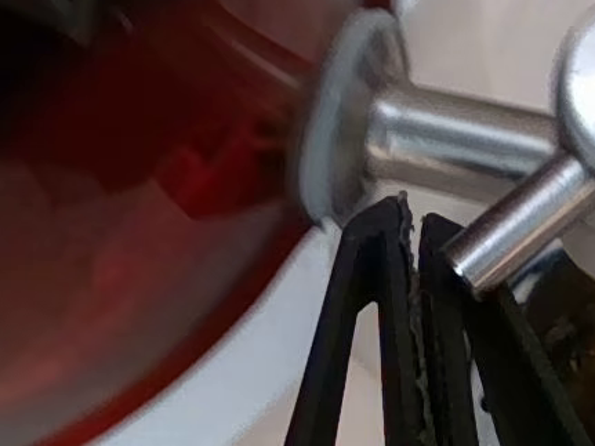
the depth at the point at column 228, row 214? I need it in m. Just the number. 0.127
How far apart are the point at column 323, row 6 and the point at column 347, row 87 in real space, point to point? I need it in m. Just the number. 0.013
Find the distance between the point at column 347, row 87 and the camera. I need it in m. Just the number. 0.130
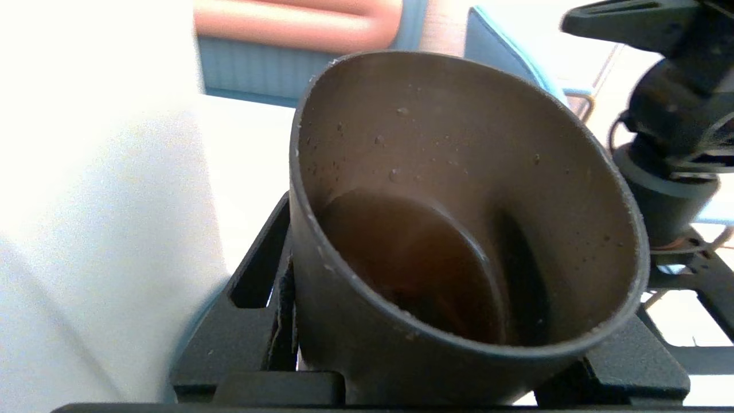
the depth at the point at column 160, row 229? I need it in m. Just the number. 0.117
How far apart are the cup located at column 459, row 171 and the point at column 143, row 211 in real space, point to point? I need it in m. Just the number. 0.093
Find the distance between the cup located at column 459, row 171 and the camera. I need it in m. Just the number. 0.115
